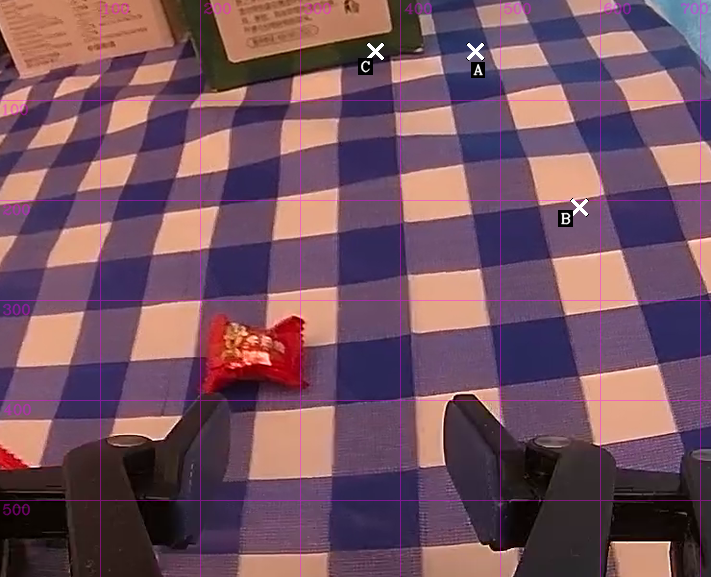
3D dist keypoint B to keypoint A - 14.0 cm
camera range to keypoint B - 28.5 cm
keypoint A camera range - 38.1 cm
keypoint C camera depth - 38.8 cm
